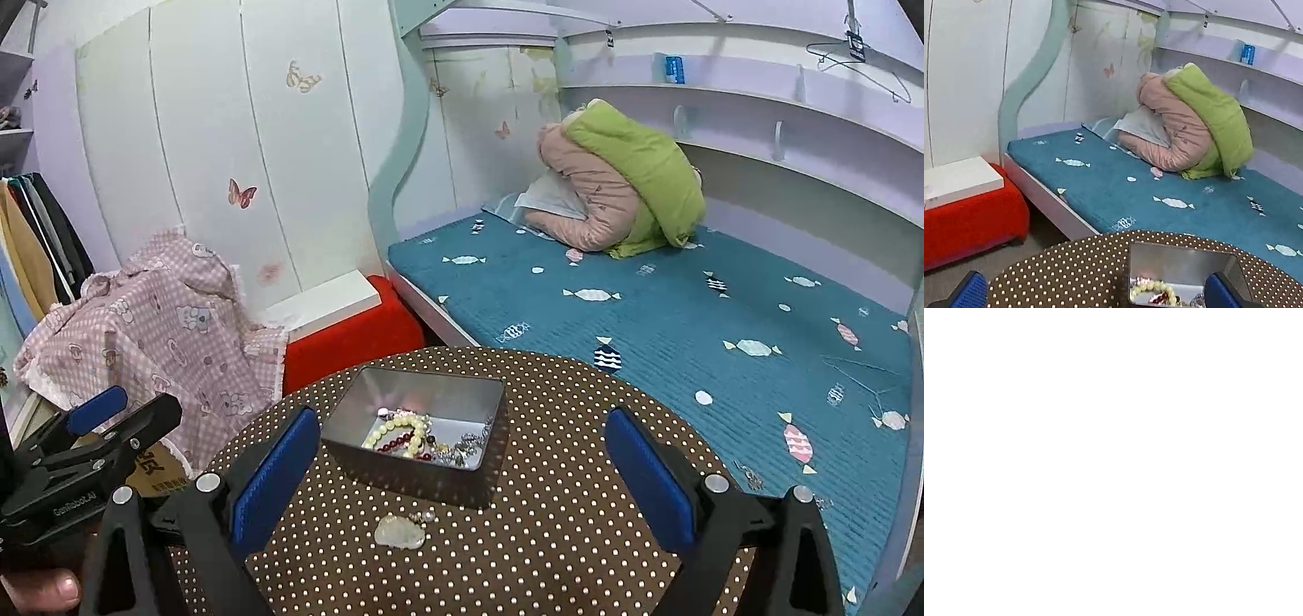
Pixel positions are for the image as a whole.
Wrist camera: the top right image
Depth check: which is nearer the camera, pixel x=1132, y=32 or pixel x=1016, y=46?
pixel x=1016, y=46
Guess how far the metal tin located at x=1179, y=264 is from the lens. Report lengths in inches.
12.7 inches
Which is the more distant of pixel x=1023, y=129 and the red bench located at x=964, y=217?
pixel x=1023, y=129
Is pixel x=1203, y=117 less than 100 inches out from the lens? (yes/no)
yes
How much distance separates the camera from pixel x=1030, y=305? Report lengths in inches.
10.8 inches
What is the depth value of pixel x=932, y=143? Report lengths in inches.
44.7 inches
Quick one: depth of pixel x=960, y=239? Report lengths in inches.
40.2 inches
